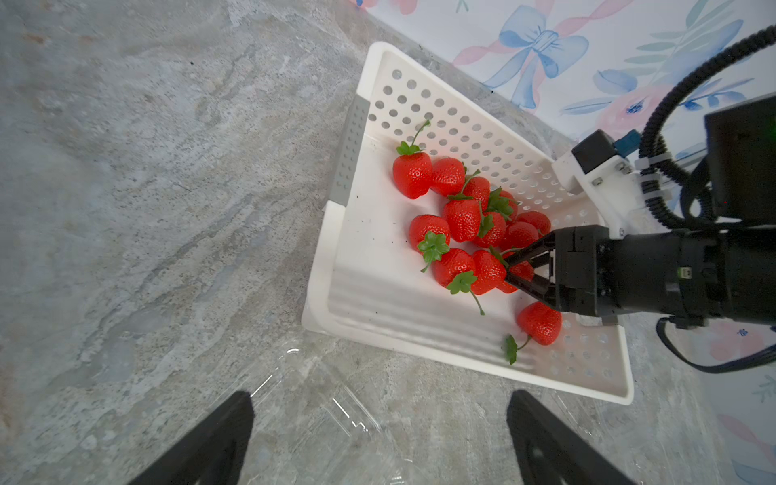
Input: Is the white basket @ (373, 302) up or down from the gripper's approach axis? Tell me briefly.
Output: You'd move down.
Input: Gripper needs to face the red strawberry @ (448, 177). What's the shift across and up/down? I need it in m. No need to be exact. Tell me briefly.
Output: I'd say 0.07 meters right and 0.02 meters up.
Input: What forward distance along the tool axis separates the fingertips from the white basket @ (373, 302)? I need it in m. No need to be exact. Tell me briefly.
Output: It's 0.13 meters.
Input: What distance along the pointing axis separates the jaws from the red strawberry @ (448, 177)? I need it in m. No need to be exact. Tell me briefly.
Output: That'd be 0.21 meters.
